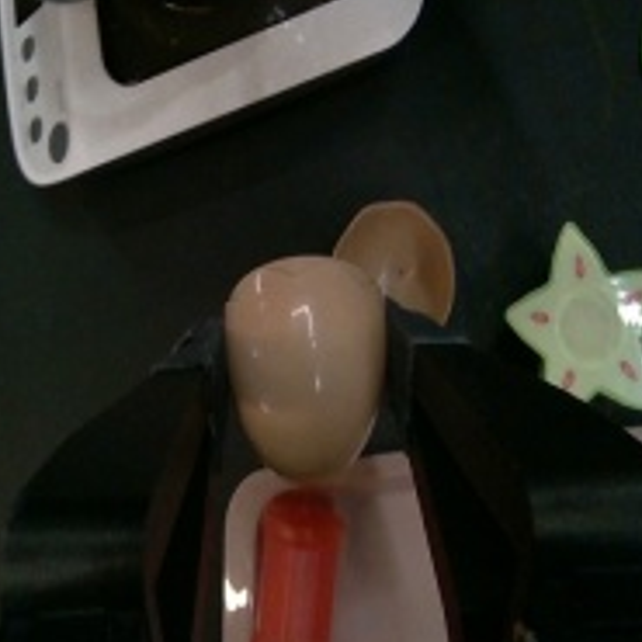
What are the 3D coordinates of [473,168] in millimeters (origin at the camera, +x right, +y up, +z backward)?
(58, 44, -211)

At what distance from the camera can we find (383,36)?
0.189 metres

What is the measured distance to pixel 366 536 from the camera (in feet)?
0.670

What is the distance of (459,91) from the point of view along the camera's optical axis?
0.704 feet

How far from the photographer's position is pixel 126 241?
0.752ft

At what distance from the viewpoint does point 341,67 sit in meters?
0.192

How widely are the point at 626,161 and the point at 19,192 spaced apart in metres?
0.253

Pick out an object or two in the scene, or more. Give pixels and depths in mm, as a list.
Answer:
- white stove [223, 46]: 217 mm
- green star [588, 317]: 180 mm

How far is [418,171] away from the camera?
0.214 meters

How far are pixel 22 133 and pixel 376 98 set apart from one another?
0.149 m

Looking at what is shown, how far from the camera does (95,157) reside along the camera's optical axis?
0.206 m

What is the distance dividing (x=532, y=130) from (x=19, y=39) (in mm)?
214

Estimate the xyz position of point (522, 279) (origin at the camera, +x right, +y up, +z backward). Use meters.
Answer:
(0.073, 0.012, -0.205)

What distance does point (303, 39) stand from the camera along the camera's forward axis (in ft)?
0.637

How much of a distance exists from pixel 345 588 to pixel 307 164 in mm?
122
